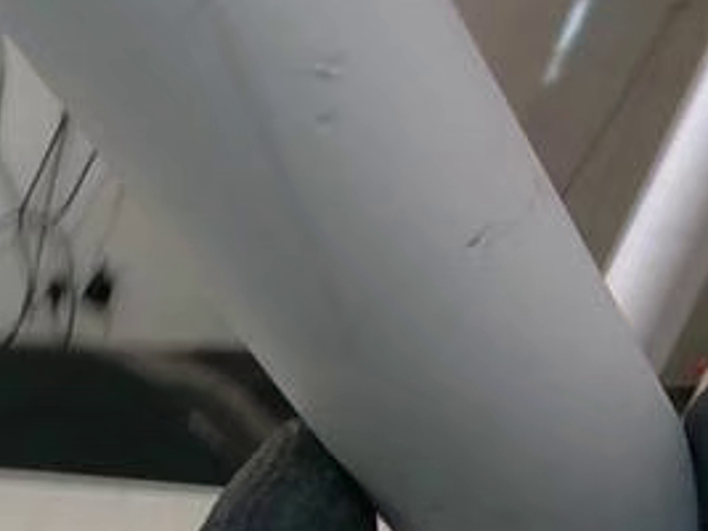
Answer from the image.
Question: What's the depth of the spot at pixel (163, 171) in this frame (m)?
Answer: around 0.070m

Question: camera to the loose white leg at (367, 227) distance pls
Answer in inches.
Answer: around 2.8in

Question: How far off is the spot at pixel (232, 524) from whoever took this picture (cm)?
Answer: around 7.6cm

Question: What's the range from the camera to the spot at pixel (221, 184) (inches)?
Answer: around 2.7in

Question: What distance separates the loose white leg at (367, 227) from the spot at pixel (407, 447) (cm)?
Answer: around 1.8cm

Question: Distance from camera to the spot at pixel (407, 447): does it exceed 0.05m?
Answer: yes

